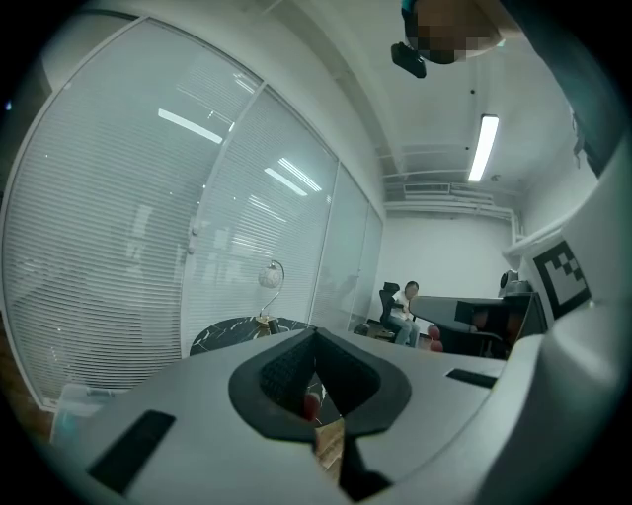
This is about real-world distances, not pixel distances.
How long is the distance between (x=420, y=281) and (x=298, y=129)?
3.336 meters

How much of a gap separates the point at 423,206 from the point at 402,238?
2.720ft

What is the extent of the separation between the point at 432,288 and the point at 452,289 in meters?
0.451

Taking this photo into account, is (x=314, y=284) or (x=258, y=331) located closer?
(x=258, y=331)

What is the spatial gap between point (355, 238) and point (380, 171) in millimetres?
1954

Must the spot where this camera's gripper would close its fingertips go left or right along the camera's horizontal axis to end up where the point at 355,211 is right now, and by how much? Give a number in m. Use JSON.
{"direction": "right", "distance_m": 0.564}

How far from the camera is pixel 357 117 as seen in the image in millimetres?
1935

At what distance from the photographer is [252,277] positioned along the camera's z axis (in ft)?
3.087

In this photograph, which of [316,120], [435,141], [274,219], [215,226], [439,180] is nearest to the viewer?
[215,226]

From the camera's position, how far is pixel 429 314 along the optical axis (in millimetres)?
128

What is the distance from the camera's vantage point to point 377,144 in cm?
241.5

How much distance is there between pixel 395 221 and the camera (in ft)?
10.722

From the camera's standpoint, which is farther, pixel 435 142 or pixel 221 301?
pixel 435 142

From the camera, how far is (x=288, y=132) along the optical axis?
1021mm

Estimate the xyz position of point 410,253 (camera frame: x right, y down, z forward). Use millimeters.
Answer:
(2071, 22, 2957)

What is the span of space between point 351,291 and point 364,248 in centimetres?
77.3

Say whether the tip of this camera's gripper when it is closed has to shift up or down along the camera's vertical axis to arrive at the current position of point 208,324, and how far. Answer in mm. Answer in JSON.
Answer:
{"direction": "down", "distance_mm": 372}

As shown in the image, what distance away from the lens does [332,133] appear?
1.448 meters

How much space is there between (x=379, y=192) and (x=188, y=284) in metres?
3.322

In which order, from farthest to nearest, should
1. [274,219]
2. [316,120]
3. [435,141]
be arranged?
[435,141] → [316,120] → [274,219]

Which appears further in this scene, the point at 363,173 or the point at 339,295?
the point at 363,173

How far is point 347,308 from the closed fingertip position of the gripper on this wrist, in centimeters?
218.3

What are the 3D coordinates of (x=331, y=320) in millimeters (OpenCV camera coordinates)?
(193, 848, 1778)

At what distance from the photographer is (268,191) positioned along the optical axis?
96.5 centimetres

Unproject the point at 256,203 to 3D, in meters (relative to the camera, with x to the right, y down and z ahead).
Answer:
(-0.389, -0.323, 0.907)

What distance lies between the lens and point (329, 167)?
4.839ft

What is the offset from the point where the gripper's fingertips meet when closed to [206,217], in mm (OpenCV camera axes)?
(-589, -244, 571)
